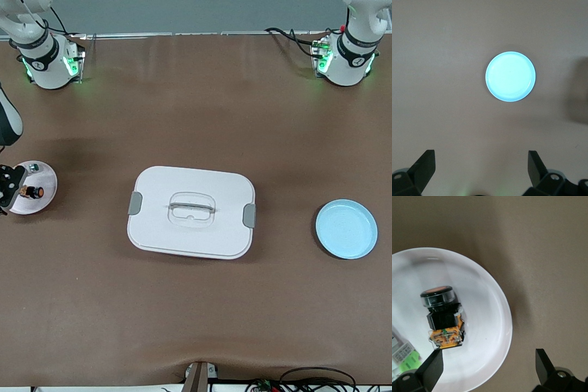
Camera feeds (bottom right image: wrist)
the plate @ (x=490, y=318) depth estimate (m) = 0.202
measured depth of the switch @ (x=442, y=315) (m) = 0.173
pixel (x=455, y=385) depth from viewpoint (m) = 0.212
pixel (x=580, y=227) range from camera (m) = 0.181
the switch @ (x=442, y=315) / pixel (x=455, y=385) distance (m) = 0.108
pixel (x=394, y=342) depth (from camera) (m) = 0.192
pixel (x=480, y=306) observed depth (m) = 0.199
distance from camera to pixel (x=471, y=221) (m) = 0.184
